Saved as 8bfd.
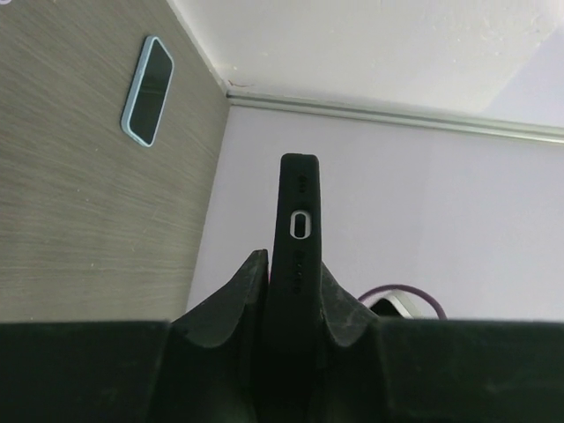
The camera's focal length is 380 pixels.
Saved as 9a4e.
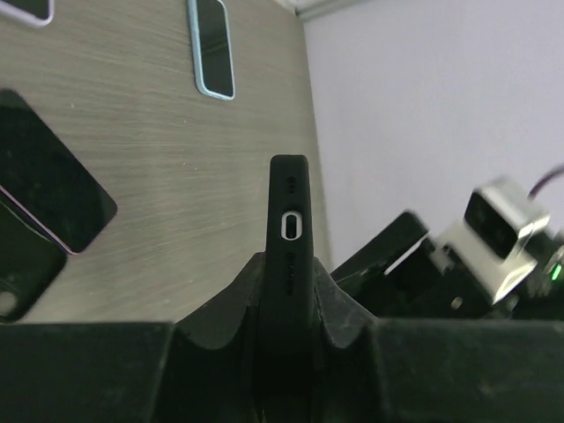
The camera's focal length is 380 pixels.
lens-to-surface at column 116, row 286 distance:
403 mm
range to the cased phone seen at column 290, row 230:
108 mm
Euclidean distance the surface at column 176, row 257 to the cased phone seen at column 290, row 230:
398 mm
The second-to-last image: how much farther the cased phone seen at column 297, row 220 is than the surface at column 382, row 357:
80 mm
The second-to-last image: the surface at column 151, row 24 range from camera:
565 mm
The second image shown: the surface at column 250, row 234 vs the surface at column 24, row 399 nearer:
the surface at column 24, row 399
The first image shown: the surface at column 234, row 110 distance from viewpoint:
968 mm
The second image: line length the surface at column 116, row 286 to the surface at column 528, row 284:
380 mm
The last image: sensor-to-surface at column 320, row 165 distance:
897 mm
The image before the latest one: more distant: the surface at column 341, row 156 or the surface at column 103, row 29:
the surface at column 341, row 156
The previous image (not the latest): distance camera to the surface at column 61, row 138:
428 mm
